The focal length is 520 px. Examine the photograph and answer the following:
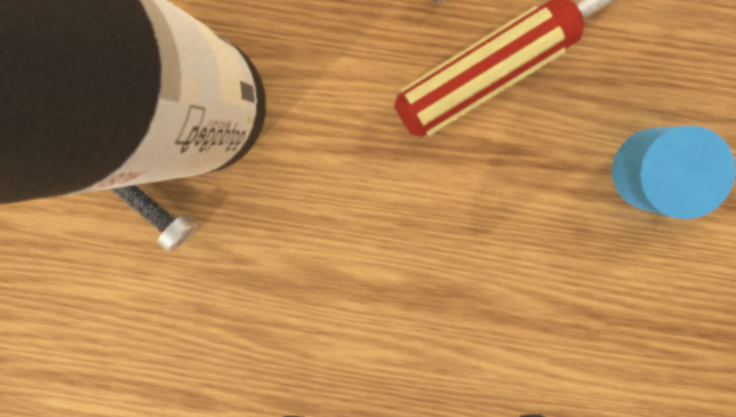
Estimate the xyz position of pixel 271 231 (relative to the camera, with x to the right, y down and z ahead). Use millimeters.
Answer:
(-38, 9, 203)

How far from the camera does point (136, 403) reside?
0.702 feet

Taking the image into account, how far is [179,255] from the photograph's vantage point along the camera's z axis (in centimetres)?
20.6

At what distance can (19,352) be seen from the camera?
0.213m

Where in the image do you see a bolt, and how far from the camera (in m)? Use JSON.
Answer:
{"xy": [158, 217], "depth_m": 0.193}

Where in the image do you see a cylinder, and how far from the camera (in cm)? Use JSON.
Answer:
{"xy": [675, 171], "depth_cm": 17.2}

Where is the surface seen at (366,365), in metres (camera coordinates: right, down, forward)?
(-0.001, 0.062, 0.208)

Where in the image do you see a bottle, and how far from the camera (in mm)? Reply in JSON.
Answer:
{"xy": [10, 57], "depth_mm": 75}

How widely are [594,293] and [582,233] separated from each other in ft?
0.080

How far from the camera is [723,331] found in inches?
7.89

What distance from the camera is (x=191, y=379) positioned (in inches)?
8.34

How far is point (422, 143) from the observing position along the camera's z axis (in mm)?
196

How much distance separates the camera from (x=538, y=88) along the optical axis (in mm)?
192

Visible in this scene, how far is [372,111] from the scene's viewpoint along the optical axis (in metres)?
0.196

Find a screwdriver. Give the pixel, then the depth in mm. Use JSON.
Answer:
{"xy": [506, 56], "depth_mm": 173}
